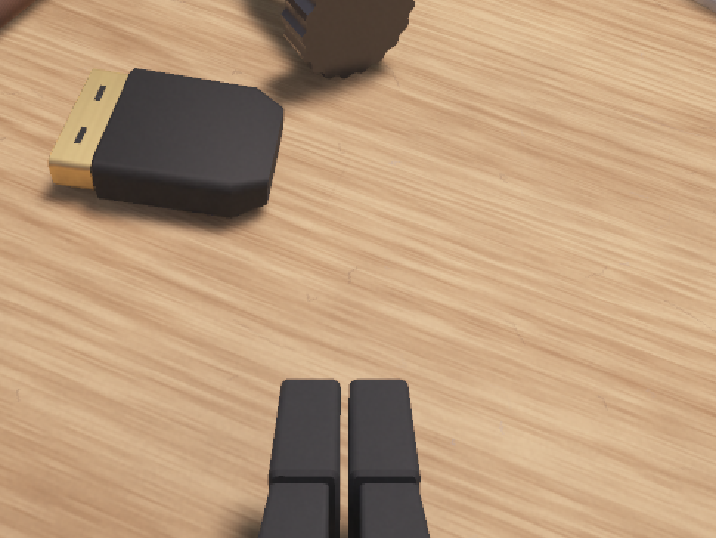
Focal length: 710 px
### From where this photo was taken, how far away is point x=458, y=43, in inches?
Estimated at 7.0 inches.

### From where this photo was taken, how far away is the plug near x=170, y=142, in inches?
Estimated at 5.1 inches.

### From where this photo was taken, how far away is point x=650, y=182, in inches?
Estimated at 6.1 inches.

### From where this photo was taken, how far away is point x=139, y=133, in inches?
Estimated at 5.1 inches.

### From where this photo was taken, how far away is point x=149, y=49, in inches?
Estimated at 6.3 inches.

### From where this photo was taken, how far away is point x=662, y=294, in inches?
Estimated at 5.4 inches.

